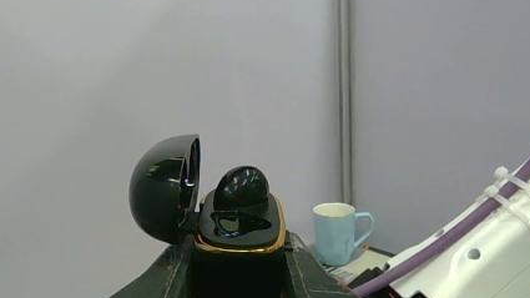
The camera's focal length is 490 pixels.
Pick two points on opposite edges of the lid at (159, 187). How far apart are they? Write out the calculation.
True size ≈ 1.8 cm
Edges: (130, 185), (198, 190)
Apparent size = sqrt((198 - 130)^2 + (190 - 185)^2) = 68 px
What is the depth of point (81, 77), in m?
0.745
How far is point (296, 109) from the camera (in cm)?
103.2
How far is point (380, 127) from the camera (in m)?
1.047
